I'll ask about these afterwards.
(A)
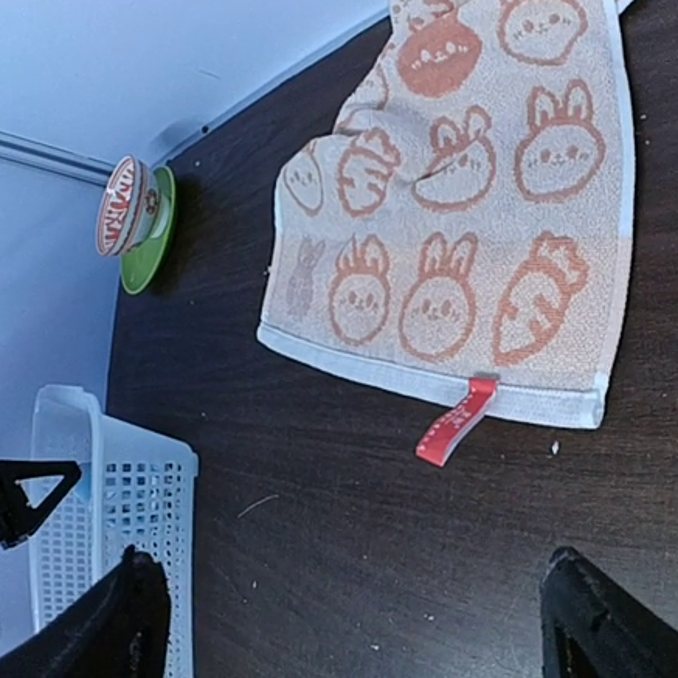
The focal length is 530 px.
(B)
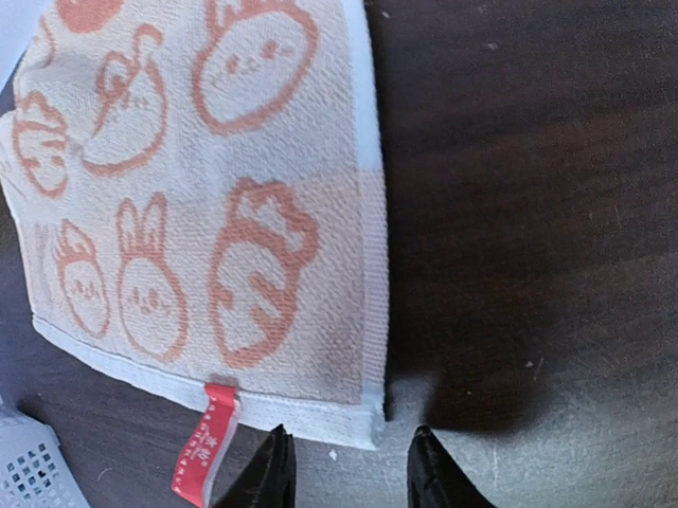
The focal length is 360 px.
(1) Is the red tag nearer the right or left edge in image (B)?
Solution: left
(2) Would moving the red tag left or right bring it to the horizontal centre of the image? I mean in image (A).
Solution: left
